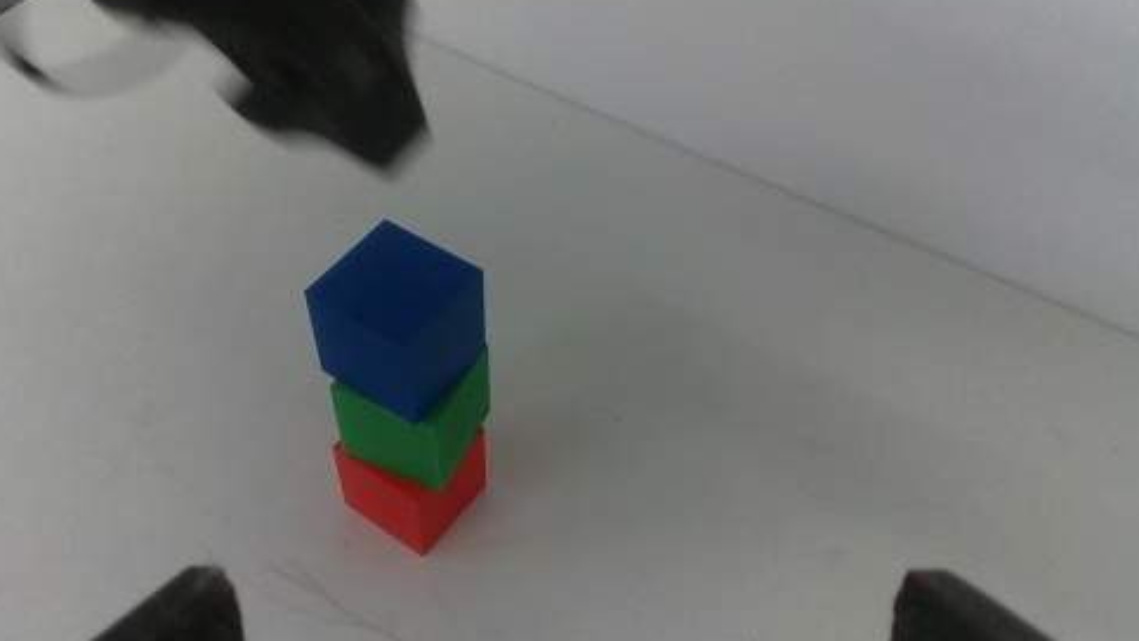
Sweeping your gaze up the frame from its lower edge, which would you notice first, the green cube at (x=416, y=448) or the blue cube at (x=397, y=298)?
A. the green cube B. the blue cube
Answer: A
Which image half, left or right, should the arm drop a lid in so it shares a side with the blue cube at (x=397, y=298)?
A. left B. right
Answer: A
